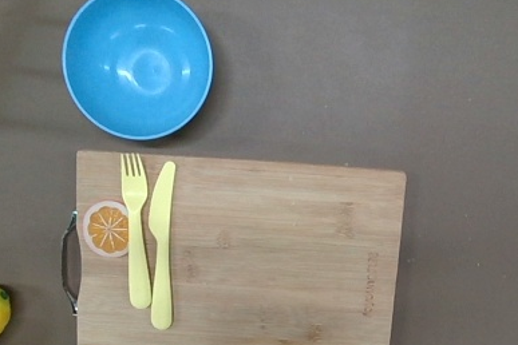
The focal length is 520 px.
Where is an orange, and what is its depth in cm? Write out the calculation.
Pixel: (106, 218)
Opposite edges: (105, 201), (105, 256)
Size in pixels = 256 − 201 = 55 px
True size ≈ 5.6 cm
Distance = focal length × true size ÷ size in pixels = 520 × 5.6 ÷ 55 = 52.9 cm
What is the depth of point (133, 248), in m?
0.518
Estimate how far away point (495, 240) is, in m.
0.536
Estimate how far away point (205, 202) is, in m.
0.518
